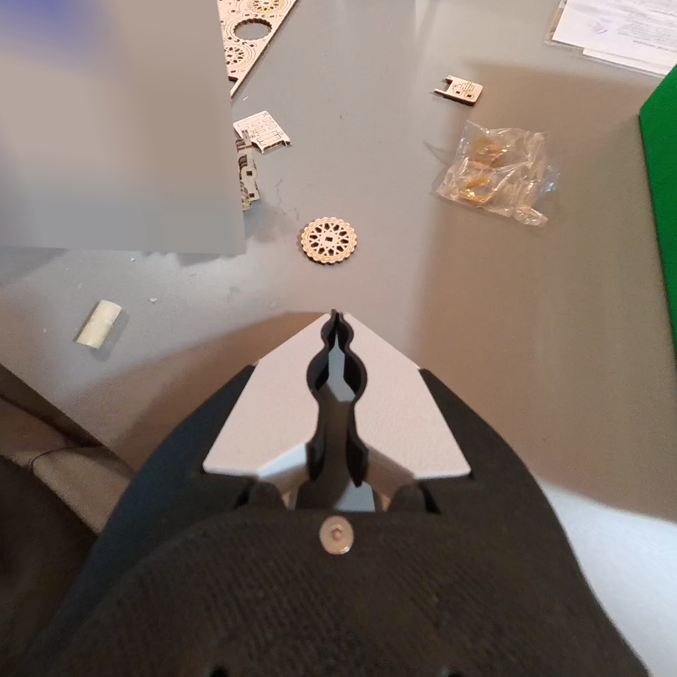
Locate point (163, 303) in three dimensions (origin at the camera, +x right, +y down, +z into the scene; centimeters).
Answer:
(-10.0, -2.0, 16.2)

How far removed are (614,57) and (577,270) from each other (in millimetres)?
222

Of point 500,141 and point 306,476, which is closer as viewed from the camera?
point 306,476

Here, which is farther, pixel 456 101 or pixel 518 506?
pixel 456 101

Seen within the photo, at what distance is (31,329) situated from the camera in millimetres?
156

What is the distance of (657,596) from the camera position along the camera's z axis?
0.116m

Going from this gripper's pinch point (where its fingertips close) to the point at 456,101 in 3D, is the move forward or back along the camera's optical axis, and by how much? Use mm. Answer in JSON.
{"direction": "forward", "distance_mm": 66}

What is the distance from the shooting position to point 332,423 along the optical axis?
0.458ft

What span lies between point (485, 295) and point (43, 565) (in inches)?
9.54

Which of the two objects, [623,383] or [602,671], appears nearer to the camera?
[602,671]

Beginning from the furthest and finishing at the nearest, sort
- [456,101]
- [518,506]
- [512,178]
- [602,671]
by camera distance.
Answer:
[456,101] → [512,178] → [518,506] → [602,671]

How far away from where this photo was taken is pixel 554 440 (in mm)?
136

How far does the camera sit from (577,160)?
0.198 m

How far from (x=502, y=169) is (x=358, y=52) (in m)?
0.169

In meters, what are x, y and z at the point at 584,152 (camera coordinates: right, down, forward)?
(0.174, -0.132, 0.201)

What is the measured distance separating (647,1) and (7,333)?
1.872 feet

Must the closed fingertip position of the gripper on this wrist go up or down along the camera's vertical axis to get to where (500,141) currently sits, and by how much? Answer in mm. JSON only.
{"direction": "up", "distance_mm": 111}

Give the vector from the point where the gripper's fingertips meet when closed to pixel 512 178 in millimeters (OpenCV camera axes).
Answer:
(109, -86, 25)

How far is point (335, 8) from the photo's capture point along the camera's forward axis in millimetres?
262

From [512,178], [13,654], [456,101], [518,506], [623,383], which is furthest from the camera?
[456,101]

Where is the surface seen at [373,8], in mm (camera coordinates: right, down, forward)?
(32, -303, 261)

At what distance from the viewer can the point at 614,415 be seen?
140 millimetres

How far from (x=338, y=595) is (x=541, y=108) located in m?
0.315

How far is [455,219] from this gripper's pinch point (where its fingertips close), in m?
0.101

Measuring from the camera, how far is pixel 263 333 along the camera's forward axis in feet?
0.511

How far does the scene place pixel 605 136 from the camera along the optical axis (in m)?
0.205

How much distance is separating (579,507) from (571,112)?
27.0 cm
